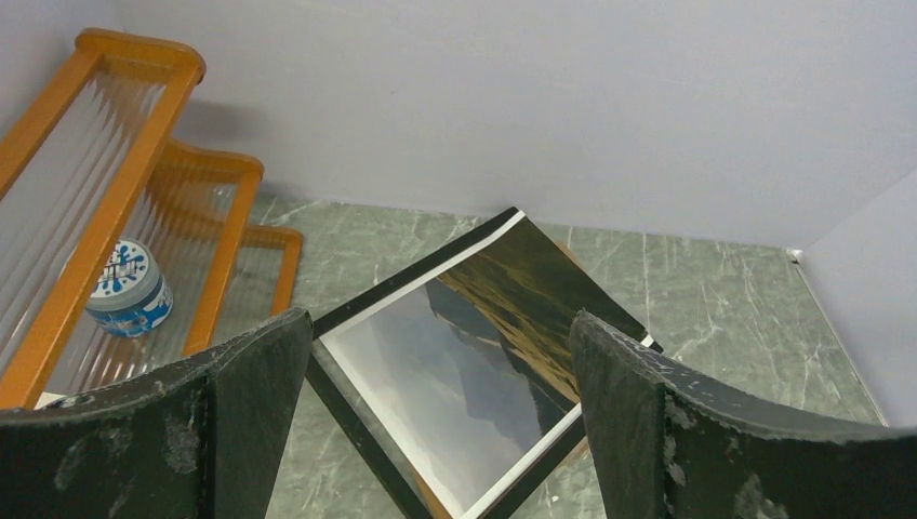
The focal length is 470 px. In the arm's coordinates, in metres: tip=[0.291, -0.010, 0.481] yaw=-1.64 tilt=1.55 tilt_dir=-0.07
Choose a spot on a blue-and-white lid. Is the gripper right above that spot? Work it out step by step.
Blue-and-white lid: pixel (127, 290)
Spot straight below the gripper: below the picture
Offset right in the picture ~ -0.221 m
Offset up in the picture ~ 0.138 m
Picture right, in the arm's axes = (cos(yaw), sin(yaw)) = (cos(-1.64), sin(-1.64)) = (-0.069, -0.998)
Picture up, in the arm's axes = (-sin(yaw), cos(yaw)) = (0.998, -0.069)
Move = offset right * picture right + offset up * picture up = -0.221 * (-0.069, -0.998) + 0.138 * (0.998, -0.069) = (0.153, 0.211) m
Goal = tip + move = (0.291, -0.010) + (0.153, 0.211) = (0.444, 0.201) m
Distance to move = sqrt(0.153**2 + 0.211**2) = 0.261 m
Lined up (within 0.02 m)? 0.261 >= 0.02, so no
